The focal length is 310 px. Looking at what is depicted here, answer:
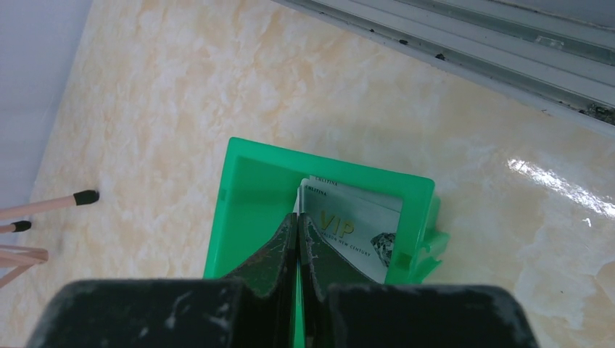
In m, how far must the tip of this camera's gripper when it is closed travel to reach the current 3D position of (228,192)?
0.06

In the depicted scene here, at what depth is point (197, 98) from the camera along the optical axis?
0.33 meters

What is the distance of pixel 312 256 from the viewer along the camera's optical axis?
0.09m

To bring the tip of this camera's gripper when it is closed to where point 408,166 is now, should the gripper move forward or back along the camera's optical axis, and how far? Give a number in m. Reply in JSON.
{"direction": "forward", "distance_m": 0.059}

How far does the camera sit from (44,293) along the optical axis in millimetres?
513

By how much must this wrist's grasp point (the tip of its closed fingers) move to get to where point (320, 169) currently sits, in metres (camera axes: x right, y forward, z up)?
(0.010, 0.005, 0.024)

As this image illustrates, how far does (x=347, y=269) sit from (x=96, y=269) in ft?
1.54

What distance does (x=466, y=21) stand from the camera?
20.7 cm

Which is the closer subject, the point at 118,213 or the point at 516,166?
the point at 516,166

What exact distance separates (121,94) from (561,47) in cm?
46.5

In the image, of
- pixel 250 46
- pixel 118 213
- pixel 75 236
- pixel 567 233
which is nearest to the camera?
pixel 567 233

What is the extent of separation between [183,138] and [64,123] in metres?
0.32

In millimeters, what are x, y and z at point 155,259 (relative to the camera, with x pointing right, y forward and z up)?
(-172, 352, -94)

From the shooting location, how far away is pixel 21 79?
478mm

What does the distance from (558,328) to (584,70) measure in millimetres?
144

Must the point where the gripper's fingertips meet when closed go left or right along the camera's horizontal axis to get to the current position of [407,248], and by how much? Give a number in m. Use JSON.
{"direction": "right", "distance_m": 0.045}

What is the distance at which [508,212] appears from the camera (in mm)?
176

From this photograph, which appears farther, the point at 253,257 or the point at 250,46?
the point at 250,46

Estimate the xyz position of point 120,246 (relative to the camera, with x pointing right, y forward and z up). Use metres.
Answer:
(-0.237, 0.394, -0.090)

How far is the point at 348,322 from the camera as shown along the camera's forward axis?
0.03 m

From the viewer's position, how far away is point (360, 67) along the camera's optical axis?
231 millimetres

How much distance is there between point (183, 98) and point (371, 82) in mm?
218

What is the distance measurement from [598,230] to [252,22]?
0.30 m

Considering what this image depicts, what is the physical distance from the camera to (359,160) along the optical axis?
0.23 meters

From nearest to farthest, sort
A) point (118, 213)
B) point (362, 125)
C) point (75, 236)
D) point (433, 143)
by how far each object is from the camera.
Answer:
point (433, 143) → point (362, 125) → point (118, 213) → point (75, 236)

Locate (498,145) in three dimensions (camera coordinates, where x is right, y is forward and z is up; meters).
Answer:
(0.111, 0.180, 0.018)

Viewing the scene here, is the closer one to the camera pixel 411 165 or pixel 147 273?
pixel 411 165
